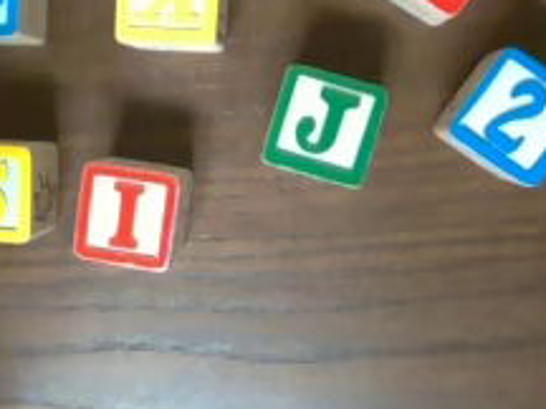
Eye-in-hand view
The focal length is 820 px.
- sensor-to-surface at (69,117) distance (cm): 27.3
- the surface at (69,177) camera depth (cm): 27.5
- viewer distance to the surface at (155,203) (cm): 24.5
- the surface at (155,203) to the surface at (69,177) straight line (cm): 4.6
